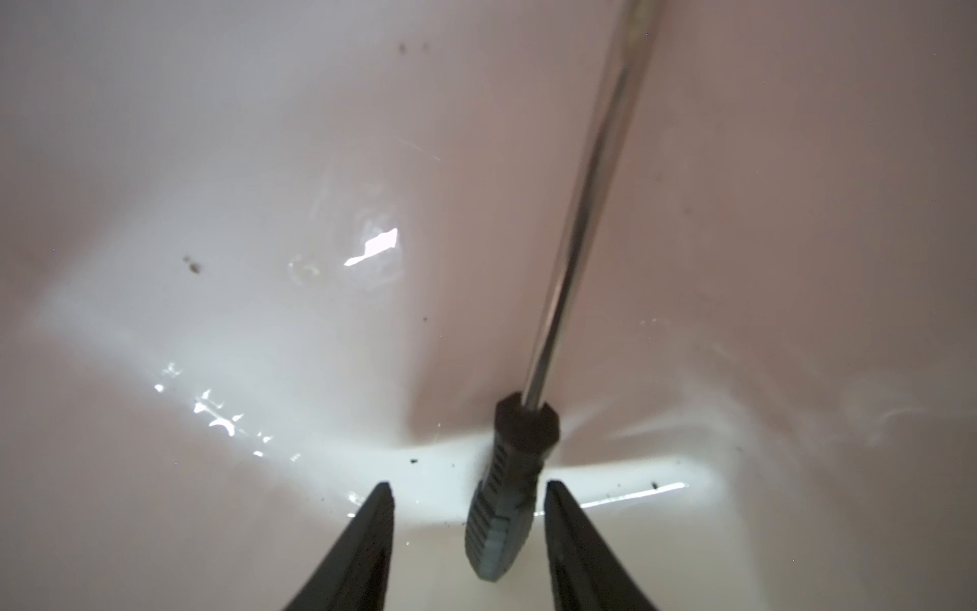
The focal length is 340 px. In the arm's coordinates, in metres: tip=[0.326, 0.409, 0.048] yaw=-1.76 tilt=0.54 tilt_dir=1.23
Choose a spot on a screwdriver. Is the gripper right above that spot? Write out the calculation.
Screwdriver: pixel (515, 454)
Where the gripper would land: (489, 484)
Offset right in the picture ≈ 0.007 m
Offset up in the picture ≈ 0.015 m
Picture right, in the arm's axes = (cos(yaw), sin(yaw)) = (cos(-1.76), sin(-1.76)) = (-0.188, -0.982)
Picture up, in the arm's axes = (-sin(yaw), cos(yaw)) = (0.982, -0.188)
Move = offset right · picture right + offset up · picture up = 0.007 · (-0.188, -0.982) + 0.015 · (0.982, -0.188) = (0.013, -0.010) m
Goal = tip + move = (0.326, 0.409) + (0.013, -0.010) = (0.339, 0.399) m
Length of the move = √(0.013² + (-0.010)²) = 0.016 m
Lined up (within 0.02 m)? 0.016 < 0.02, so yes
